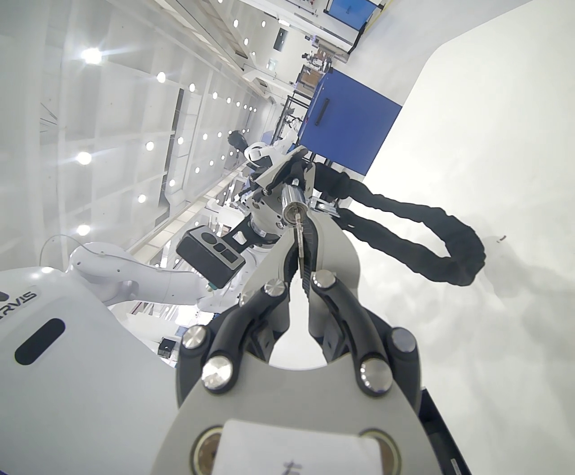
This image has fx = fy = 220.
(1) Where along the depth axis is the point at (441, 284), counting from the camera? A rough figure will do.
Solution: 30 cm.
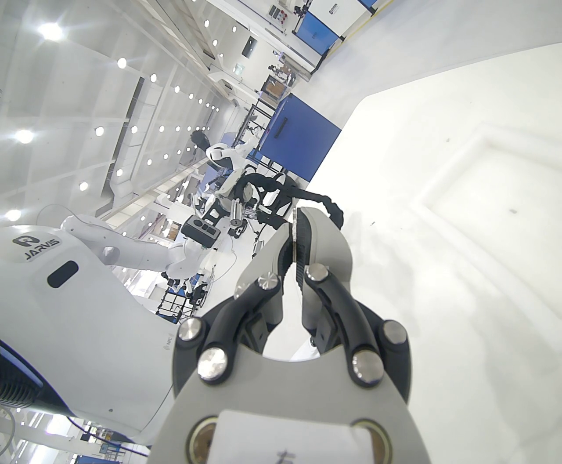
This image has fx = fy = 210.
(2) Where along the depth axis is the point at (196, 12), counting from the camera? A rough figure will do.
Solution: 459 cm.
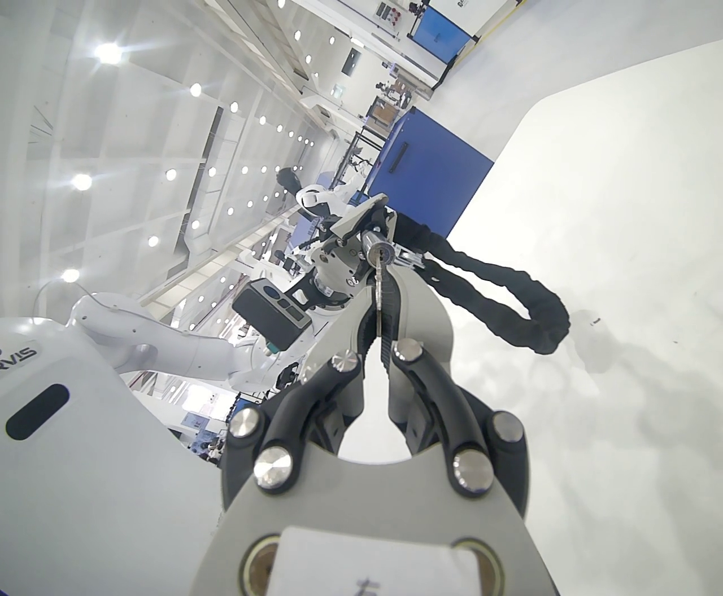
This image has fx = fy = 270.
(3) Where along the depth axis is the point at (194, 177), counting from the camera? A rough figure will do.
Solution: 487 cm.
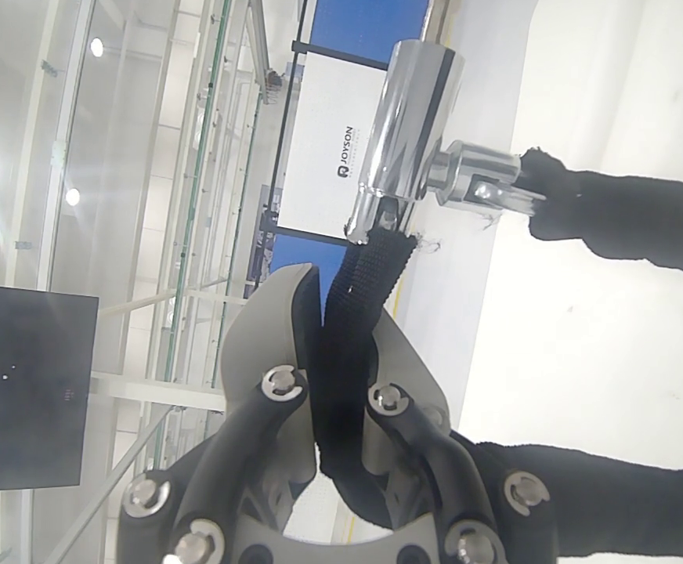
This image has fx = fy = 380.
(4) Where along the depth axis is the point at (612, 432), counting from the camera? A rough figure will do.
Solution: 30 cm.
